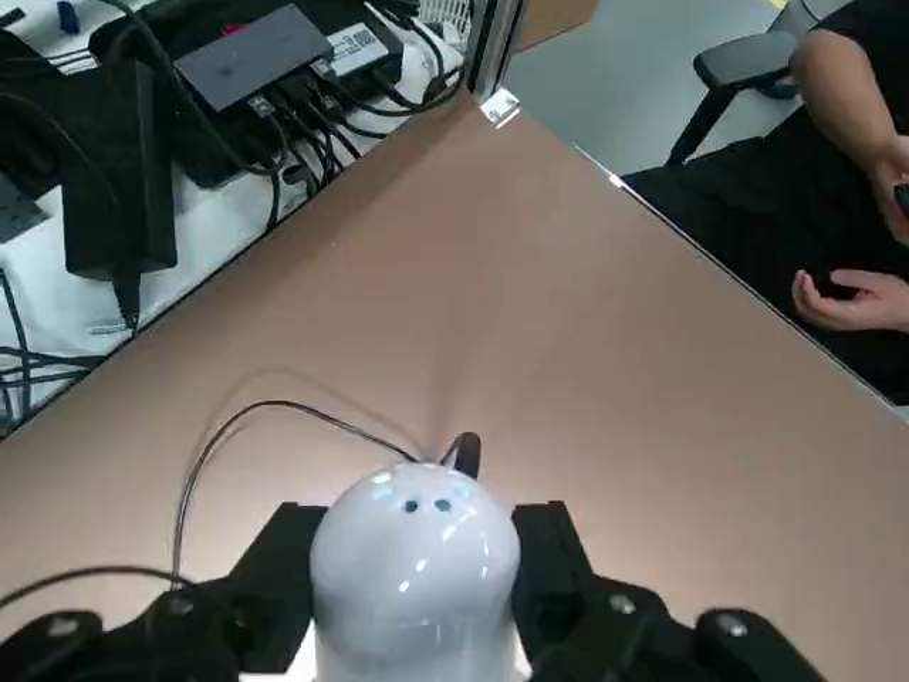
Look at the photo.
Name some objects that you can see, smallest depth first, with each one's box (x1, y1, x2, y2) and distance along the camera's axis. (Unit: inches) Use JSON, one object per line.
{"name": "black cable", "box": [0, 565, 241, 625], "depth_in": 15.7}
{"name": "black cable", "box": [172, 399, 419, 578], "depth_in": 17.4}
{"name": "black cable", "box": [6, 369, 88, 394], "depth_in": 17.6}
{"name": "black power adapter", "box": [62, 61, 178, 330], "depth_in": 18.1}
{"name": "black cable", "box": [0, 345, 105, 369], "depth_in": 18.2}
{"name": "black cable", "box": [266, 115, 293, 232], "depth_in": 21.4}
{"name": "black office chair", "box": [666, 31, 800, 165], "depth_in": 32.1}

